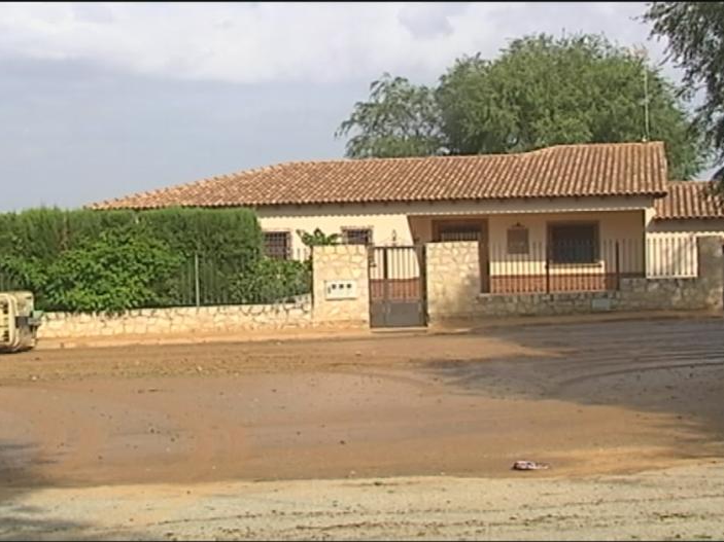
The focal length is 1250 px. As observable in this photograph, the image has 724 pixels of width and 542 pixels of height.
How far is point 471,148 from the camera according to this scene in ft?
204

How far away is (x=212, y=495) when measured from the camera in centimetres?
1195

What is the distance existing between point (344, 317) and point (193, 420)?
14.3 metres

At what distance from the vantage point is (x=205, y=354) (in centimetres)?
2705

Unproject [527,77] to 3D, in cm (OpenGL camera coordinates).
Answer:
(778, 908, -5852)

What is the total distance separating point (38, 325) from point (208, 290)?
4.34m

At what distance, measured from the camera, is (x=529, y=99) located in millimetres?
57640

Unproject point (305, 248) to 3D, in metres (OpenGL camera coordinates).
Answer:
(-1.75, 0.70, -38.60)

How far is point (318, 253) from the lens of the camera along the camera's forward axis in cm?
3189

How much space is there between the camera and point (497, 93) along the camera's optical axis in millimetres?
58831

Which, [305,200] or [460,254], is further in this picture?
[305,200]

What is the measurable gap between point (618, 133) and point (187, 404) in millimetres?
40831

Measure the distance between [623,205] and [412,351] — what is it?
14723 mm

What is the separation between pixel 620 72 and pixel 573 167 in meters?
17.6

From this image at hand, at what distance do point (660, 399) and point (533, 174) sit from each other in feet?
77.7

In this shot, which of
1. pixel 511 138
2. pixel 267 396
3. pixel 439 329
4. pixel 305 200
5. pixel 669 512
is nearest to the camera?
pixel 669 512

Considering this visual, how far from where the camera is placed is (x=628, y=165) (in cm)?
4201

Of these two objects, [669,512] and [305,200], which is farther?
[305,200]

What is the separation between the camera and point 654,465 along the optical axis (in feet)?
43.8

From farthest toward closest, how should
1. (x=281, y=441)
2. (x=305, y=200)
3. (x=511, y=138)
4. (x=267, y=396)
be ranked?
(x=511, y=138)
(x=305, y=200)
(x=267, y=396)
(x=281, y=441)

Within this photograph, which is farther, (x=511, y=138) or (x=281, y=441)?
(x=511, y=138)

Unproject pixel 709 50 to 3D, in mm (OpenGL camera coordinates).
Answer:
(4365, 2772, -15686)

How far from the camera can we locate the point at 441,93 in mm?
65367
